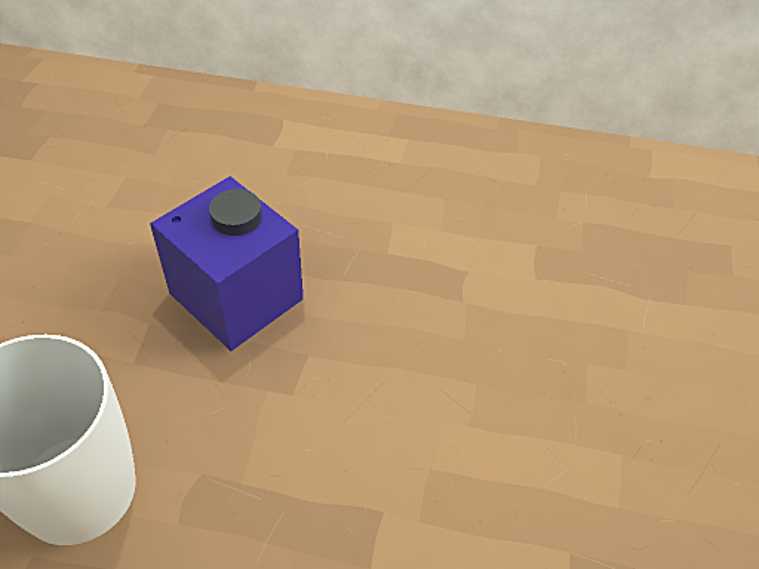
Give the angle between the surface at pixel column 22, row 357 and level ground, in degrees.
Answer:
89
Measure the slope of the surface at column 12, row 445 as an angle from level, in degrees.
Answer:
84
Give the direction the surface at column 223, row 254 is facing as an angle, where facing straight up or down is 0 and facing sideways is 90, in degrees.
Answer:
0
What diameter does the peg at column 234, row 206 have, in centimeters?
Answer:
3.3
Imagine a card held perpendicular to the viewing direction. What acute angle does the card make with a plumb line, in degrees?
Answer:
50
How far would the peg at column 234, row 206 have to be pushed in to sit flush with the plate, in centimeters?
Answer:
1.0
